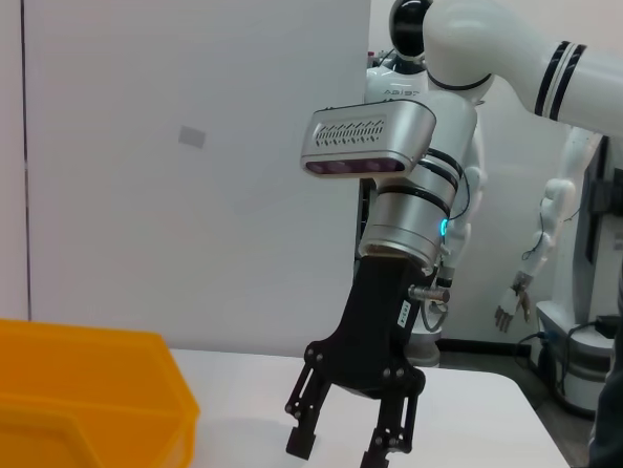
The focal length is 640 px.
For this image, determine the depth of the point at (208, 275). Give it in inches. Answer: Around 30.8 in
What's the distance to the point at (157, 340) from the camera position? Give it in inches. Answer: Around 19.5 in
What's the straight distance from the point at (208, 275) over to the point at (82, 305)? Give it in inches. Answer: Around 6.3 in
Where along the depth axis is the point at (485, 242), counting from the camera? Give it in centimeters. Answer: Around 270.4 cm
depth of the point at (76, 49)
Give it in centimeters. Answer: Around 71.8 cm
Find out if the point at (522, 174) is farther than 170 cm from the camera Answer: Yes
